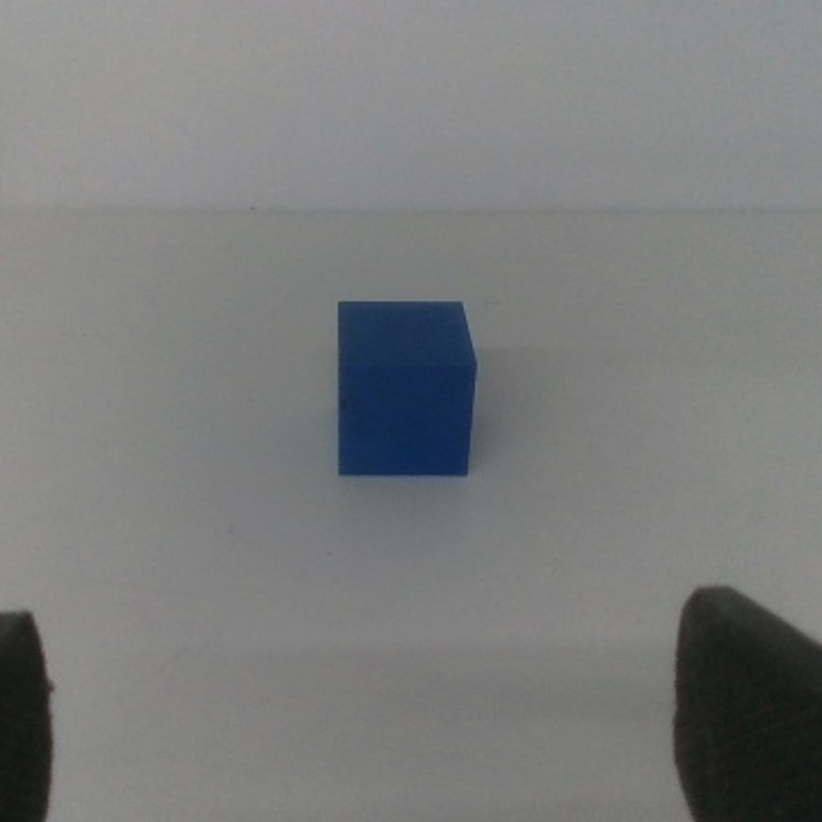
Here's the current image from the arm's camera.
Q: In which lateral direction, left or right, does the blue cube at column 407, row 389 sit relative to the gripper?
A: Right
